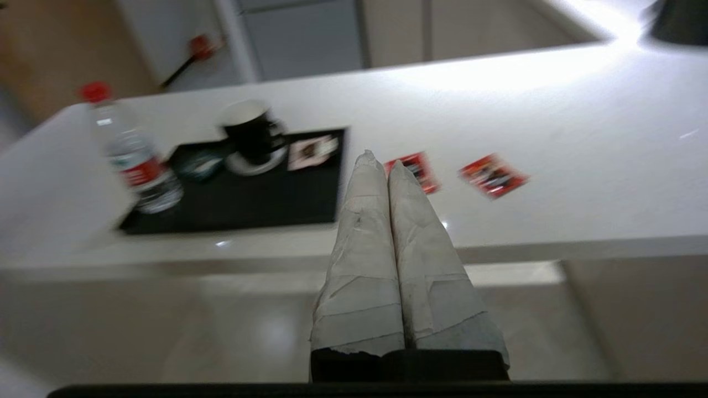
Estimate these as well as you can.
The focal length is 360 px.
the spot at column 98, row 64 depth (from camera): 2.40 metres
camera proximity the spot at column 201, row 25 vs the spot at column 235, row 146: The spot at column 235, row 146
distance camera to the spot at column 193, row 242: 0.53 metres
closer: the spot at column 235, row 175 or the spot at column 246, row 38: The spot at column 235, row 175
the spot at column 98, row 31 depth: 2.43 metres
